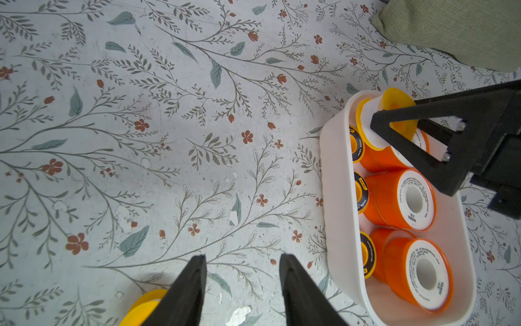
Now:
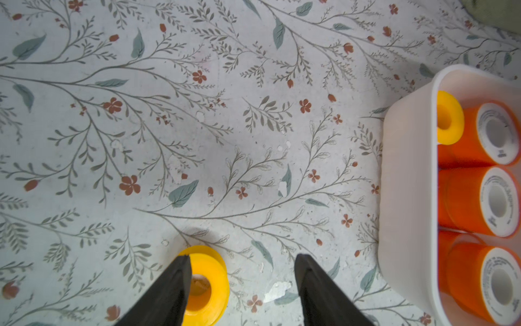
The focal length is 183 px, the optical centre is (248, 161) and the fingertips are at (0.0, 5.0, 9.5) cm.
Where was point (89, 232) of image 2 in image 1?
[35, 301]
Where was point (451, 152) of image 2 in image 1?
[376, 159]
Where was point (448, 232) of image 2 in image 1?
[385, 229]
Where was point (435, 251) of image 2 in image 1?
[360, 257]
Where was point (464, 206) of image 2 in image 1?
[389, 207]
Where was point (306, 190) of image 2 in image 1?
[256, 214]
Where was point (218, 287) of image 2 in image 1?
out of view
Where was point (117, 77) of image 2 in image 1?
[56, 137]
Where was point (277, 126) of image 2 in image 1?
[222, 159]
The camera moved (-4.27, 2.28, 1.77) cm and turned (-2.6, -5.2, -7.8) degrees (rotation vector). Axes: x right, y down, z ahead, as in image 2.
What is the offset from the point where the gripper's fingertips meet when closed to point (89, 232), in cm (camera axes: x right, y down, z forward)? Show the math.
In image 1: (35, 301)
Lens distortion: small
Without the rotation = (35, 301) rotated by (2.6, 5.2, 7.8) degrees = (62, 251)
Parallax in x = 62 - 89 = -27 px
Pixels from centre = 62 - 248 = -186 px
Depth = (focal length * move right - pixels from centre * move ahead) / parallax = (183 * (-4.27) - (-186) * 1.77) / (-27) = (-781.41 - (-329.22)) / (-27) = -452.19 / (-27) = 16.7 cm
Right of the camera ≈ -14.5 cm
Down from the camera ≈ 6.1 cm
From the fingertips = (right, down, depth) - fingertips = (-14.5, 6.1, 16.7) - (0.0, 5.0, 9.5) = (-14.5, 1.1, 7.2) cm
Between the fingers? no
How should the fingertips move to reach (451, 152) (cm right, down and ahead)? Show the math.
In image 1: (376, 159)
Lens distortion: small
Without the rotation = (376, 159) rotated by (2.6, 5.2, 7.8) degrees = (402, 170)
Parallax in x = 402 - 451 = -49 px
Pixels from centre = 402 - 248 = 154 px
Depth = (focal length * move right - pixels from centre * move ahead) / parallax = (183 * (-4.27) - 154 * 1.77) / (-49) = (-781.41 - 272.58) / (-49) = -1053.99 / (-49) = 21.5 cm
Right of the camera ≈ 24.0 cm
Down from the camera ≈ -1.0 cm
From the fingertips = (right, down, depth) - fingertips = (24.0, -1.0, 21.5) - (0.0, 5.0, 9.5) = (24.0, -6.0, 12.0) cm
Between the fingers? no
